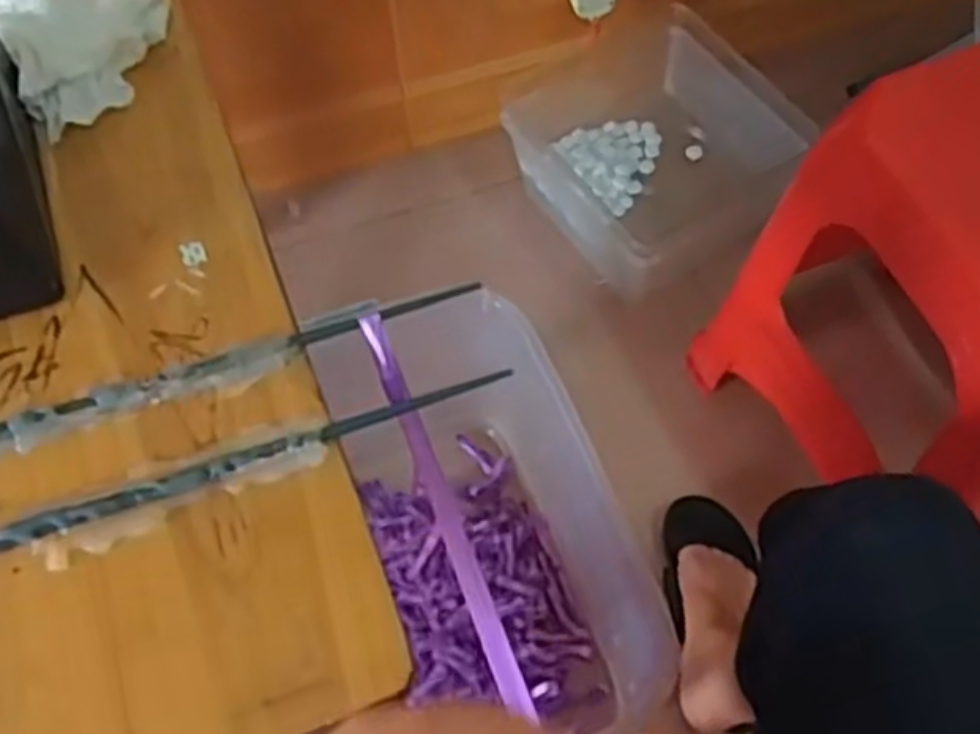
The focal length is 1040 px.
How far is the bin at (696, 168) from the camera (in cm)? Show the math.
Opposite edges: (555, 225), (761, 72)
Real size ≈ 33.2 cm
Size in pixels = √((761 - 555)² + (225 - 72)²) = 257 px
Distance from the camera = focal length × real size / size in pixels = 1040 × 33.2 / 257 = 134.4 cm
